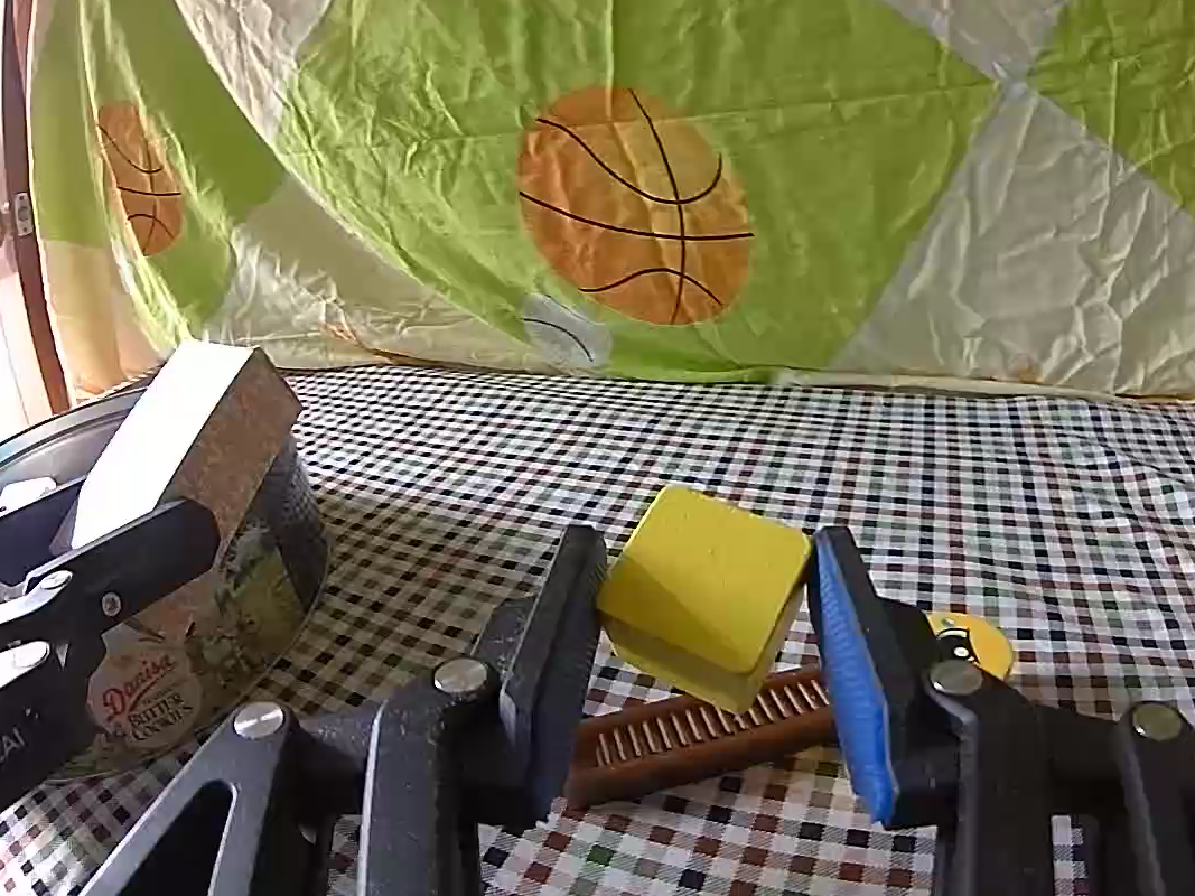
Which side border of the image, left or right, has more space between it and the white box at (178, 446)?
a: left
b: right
b
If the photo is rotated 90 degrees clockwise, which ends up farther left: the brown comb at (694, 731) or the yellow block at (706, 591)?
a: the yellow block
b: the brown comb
b
